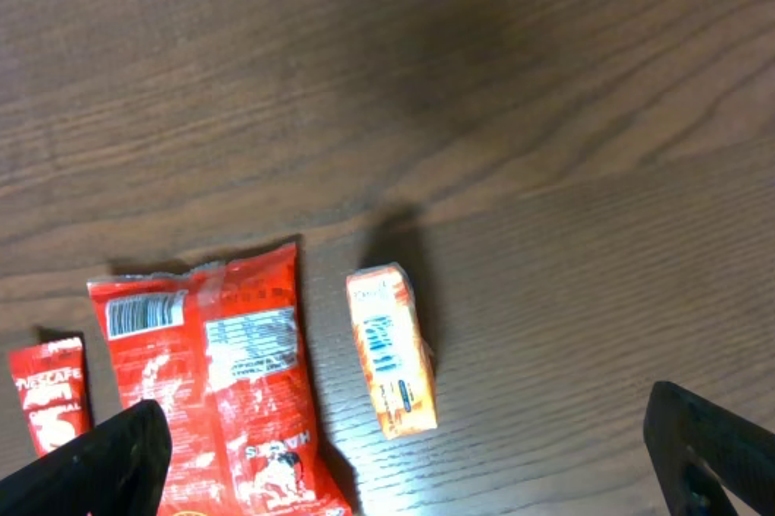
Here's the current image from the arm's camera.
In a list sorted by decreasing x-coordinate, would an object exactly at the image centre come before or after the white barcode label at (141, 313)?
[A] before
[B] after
A
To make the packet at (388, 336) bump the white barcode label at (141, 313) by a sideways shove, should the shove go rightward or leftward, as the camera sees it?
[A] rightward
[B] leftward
B
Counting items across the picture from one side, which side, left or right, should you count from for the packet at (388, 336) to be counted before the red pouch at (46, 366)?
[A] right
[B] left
A
